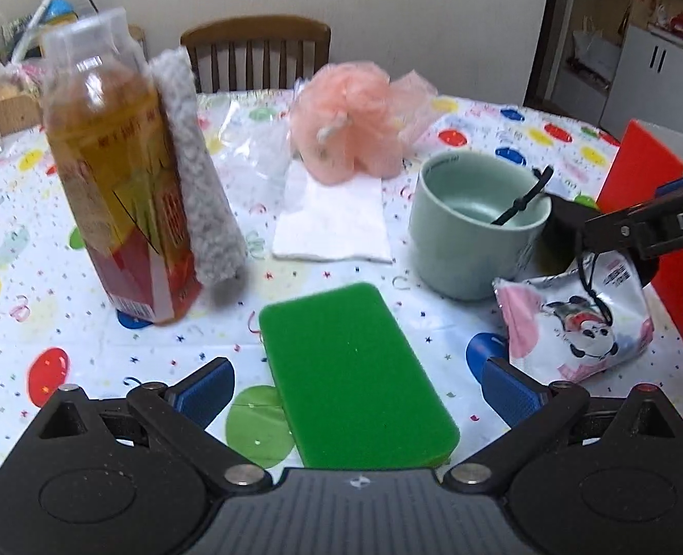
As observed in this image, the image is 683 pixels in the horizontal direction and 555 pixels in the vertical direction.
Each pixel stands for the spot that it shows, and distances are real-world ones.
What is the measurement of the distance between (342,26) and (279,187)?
892 millimetres

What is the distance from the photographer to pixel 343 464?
146 mm

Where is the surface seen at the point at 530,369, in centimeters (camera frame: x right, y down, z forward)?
(10.1, 5.0, 18.6)

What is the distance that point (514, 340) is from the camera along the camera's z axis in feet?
0.64

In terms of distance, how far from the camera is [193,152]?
0.18 meters

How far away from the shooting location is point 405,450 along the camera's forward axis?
0.15m

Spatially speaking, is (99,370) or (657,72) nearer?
(99,370)

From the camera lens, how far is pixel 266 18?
86.4cm

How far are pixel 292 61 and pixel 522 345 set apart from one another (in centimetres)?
103.6

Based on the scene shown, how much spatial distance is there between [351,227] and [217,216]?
11.5 cm

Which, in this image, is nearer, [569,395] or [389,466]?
[569,395]

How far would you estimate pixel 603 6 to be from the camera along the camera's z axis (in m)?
1.77

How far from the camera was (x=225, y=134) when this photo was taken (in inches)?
15.55

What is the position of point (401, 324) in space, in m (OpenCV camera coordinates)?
(0.036, 0.028, 0.230)

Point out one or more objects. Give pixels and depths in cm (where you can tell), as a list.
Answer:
- pink mesh puff (347, 126)
- white napkin (336, 218): 29.6 cm
- grey fuzzy cloth (201, 172): 18.5 cm
- green sponge (352, 368): 17.8 cm
- tea bottle (114, 172): 15.1 cm

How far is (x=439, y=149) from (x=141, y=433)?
385mm

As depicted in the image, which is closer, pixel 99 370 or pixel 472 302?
pixel 99 370

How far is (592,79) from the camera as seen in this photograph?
1.97 metres
